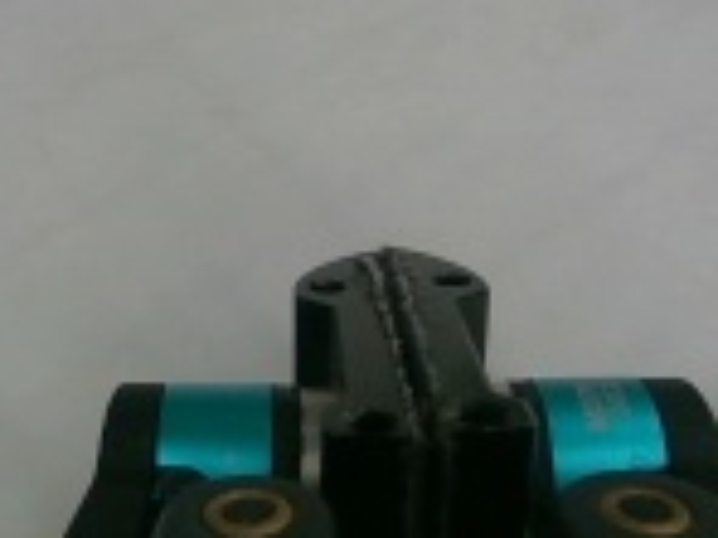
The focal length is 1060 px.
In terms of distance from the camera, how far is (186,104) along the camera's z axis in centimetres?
14.5

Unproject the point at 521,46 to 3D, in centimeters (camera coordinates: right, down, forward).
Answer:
(2.3, -3.1, 15.3)

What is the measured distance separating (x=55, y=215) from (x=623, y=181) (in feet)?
0.243

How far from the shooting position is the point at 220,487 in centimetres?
7.3

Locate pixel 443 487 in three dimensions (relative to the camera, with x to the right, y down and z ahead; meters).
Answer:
(0.006, 0.016, 0.078)

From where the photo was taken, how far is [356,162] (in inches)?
5.55

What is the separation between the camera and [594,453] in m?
0.083

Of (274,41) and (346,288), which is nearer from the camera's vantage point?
(346,288)

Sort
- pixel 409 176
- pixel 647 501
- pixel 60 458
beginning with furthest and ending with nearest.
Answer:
pixel 409 176, pixel 60 458, pixel 647 501

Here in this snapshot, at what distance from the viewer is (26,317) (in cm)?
12.7

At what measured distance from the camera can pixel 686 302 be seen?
0.430 feet

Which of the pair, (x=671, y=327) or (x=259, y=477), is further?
(x=671, y=327)

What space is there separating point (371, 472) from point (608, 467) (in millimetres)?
19

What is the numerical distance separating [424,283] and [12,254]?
0.061 m

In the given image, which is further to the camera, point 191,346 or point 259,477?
point 191,346

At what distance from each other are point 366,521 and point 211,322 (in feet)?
0.178

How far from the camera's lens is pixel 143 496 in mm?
81

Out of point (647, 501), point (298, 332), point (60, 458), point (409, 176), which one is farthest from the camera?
point (409, 176)

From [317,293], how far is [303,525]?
1.26 inches

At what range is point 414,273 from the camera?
3.94 inches

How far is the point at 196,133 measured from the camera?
0.143m

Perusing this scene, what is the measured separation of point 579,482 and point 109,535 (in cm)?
3.4

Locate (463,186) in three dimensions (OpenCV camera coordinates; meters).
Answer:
(0.013, -0.011, 0.139)
